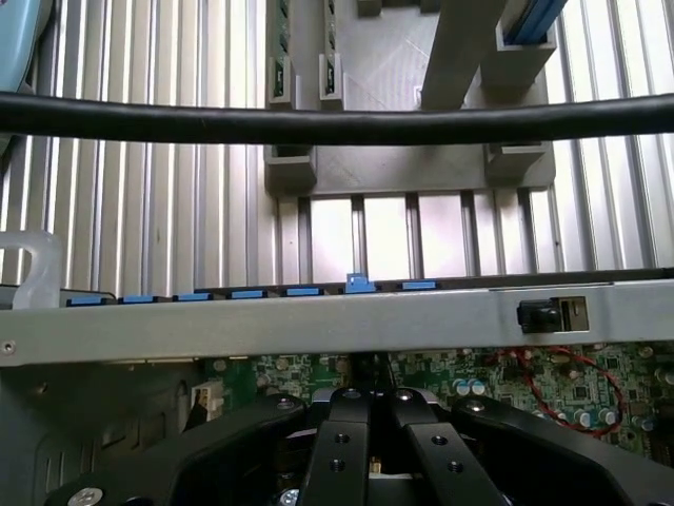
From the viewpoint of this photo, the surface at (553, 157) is 29.5 cm away.
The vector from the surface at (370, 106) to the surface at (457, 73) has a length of 6.9 cm.
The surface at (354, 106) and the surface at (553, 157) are 14.8 cm apart.
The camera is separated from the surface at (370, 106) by 30.6 cm.
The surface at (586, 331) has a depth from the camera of 11.8 cm.
